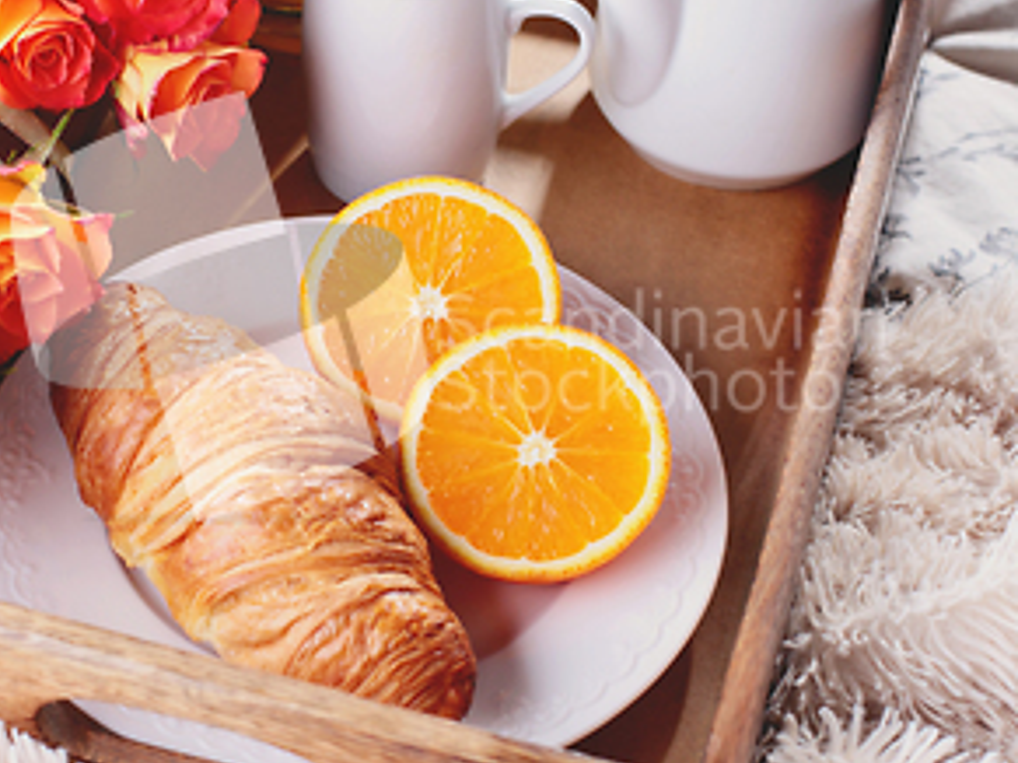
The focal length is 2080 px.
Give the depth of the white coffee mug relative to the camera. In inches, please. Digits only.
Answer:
24.2
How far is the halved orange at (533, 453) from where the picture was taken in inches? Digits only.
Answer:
21.9
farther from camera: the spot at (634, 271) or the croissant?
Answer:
spot at (634, 271)
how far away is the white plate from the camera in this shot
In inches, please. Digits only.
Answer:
21.9
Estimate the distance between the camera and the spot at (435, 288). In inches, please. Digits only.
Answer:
23.5
